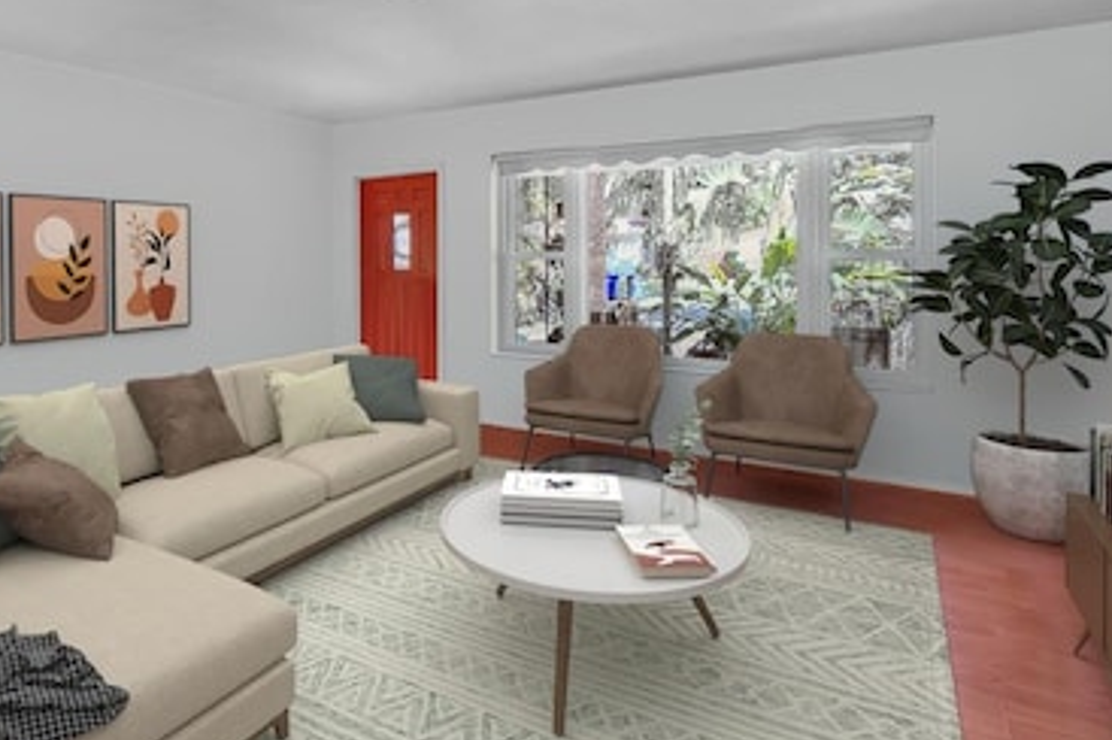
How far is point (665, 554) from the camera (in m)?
2.221
